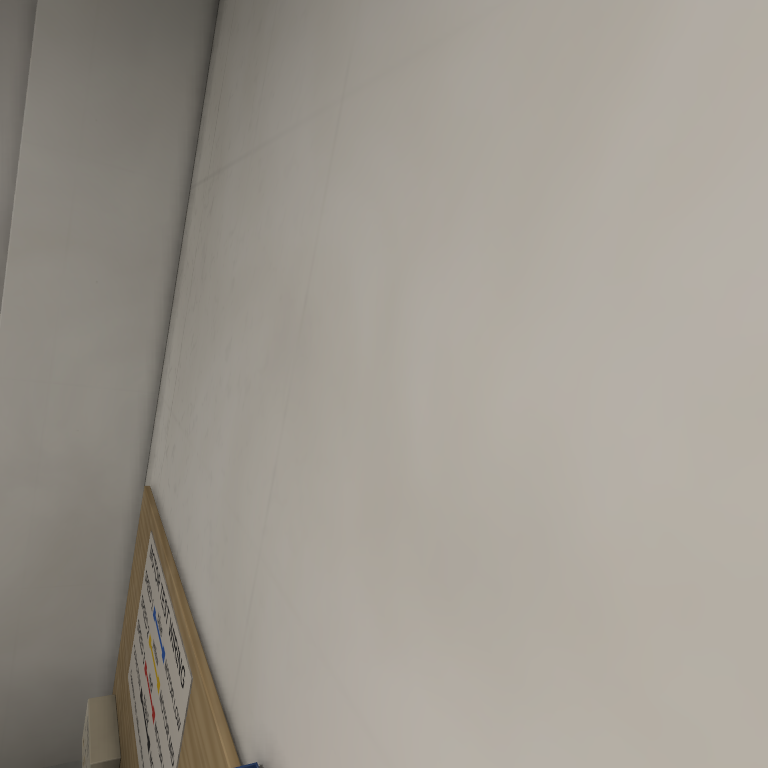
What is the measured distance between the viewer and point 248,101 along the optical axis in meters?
0.816

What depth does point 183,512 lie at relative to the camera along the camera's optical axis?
87.8cm

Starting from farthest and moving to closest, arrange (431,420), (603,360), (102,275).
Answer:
(102,275) → (431,420) → (603,360)

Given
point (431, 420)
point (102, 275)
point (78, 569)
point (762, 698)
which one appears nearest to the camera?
point (762, 698)

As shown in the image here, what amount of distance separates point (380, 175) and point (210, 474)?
50.3cm

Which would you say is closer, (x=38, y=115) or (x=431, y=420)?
(x=431, y=420)

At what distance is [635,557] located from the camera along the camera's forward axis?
208 millimetres

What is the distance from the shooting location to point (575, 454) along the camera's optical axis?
0.776 ft

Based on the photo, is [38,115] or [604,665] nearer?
[604,665]

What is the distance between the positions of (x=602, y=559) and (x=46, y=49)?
1.260 m

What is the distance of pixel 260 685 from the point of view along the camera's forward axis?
515 millimetres

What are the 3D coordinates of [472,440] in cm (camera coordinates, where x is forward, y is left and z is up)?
(29.6, -4.8, -3.0)

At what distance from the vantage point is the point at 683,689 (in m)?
0.187

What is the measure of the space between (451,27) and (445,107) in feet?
0.181

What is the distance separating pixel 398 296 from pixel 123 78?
101.9cm

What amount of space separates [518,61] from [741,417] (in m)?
0.225

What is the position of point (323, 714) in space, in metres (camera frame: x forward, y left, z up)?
(0.404, 0.045, -0.244)

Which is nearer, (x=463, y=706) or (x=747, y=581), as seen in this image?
(x=747, y=581)

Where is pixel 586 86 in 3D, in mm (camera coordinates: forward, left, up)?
(255, -94, 138)

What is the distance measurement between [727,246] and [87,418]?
1.231m

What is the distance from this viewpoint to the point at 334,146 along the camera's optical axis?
20.04 inches

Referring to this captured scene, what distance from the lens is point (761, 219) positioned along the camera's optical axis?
0.183 metres

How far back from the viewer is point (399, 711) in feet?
1.064
